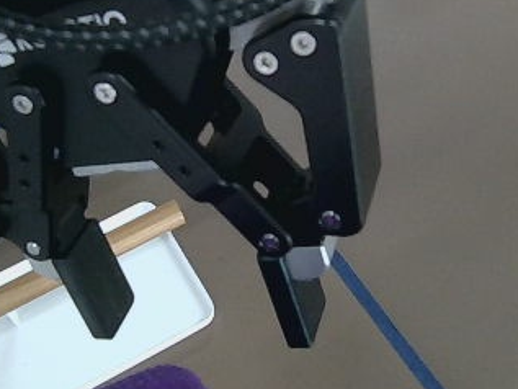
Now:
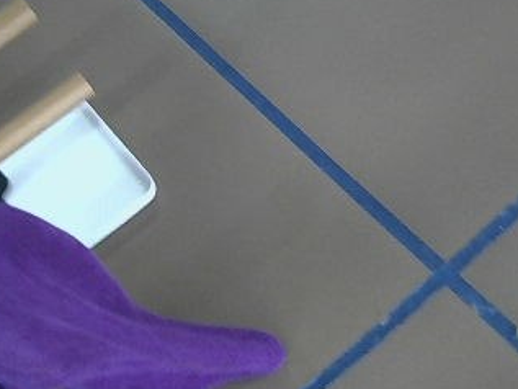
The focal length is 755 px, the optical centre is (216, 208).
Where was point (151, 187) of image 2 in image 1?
[210, 312]
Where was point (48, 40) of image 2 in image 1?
hidden
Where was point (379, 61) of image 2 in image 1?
[447, 233]
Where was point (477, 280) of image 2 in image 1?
out of view
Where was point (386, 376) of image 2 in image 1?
out of view
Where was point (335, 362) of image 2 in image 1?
out of view
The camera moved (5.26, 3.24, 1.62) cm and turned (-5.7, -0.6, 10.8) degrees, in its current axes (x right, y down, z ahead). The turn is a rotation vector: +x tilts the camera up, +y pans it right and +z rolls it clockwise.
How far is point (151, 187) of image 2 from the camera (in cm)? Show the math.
In image 1: (210, 312)
Lens distortion: small
Without the rotation = (210, 312) rotated by (5.7, 0.6, -10.8) degrees = (230, 235)
Shift in x = 230 − 151 = 79 px
Pixels from centre = 230 − 216 = 14 px
Depth = (focal length × move right − pixels from centre × move ahead) ÷ shift = (755 × 5.26 − 14 × 1.62) ÷ 79 = (3971.3 − 22.68) ÷ 79 = 3948.62 ÷ 79 = 50.0 cm
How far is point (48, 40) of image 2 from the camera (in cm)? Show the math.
In image 1: hidden, so can't triangulate
Depth by eye ≈ 56.7 cm
